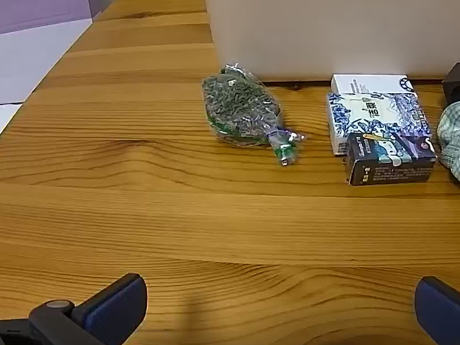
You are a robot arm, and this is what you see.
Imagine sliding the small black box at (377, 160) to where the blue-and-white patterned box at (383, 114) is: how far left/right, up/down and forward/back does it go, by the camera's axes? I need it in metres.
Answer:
0.011 m to the right; 0.031 m up; 0.029 m forward
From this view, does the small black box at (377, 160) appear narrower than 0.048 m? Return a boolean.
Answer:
true
